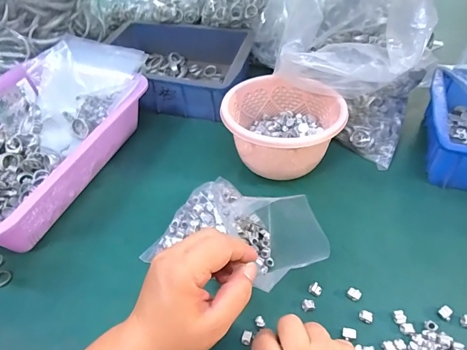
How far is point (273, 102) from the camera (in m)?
0.420
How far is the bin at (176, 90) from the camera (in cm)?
61.2
